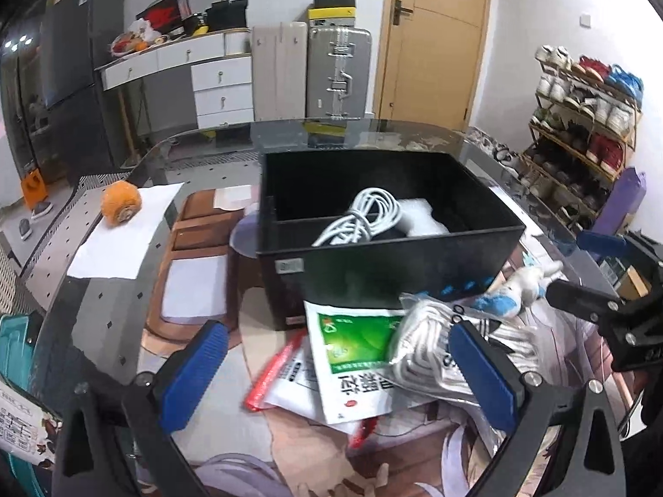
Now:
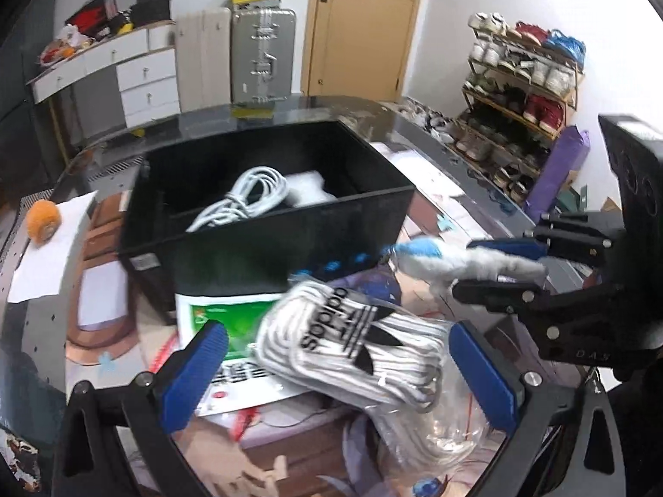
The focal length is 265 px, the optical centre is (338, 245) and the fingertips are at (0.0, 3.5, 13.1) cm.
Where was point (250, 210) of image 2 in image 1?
[371, 228]
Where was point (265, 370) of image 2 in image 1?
[390, 381]
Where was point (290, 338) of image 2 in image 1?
[430, 355]
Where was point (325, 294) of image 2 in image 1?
[446, 315]
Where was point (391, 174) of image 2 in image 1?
[503, 212]
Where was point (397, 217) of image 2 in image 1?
[504, 253]
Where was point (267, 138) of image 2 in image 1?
[381, 161]
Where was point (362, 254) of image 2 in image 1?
[471, 282]
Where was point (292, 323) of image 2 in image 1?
[428, 342]
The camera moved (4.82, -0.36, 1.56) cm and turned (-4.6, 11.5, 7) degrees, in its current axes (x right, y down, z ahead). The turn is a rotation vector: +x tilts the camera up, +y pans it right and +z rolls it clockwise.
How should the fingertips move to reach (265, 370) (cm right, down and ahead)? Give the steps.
In image 1: (390, 381)
Lens distortion: too large to triangulate
Estimated depth ≈ 12.0 cm
Right of the camera ≈ -3.7 cm
Down from the camera ≈ 6.3 cm
Offset = (right, down, depth) - fingertips = (-3.7, 6.3, 12.0) - (0.0, 3.5, 13.1) = (-3.7, 2.8, -1.1) cm
Between the fingers? no
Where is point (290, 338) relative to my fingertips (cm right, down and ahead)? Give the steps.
In image 1: (430, 355)
Lens distortion: too large to triangulate
Estimated depth ≈ 11.8 cm
Right of the camera ≈ -2.3 cm
Down from the camera ≈ 4.4 cm
Offset = (right, down, depth) - fingertips = (-2.3, 4.4, 11.8) - (0.0, 3.5, 13.1) = (-2.3, 0.9, -1.3) cm
Between the fingers? maybe
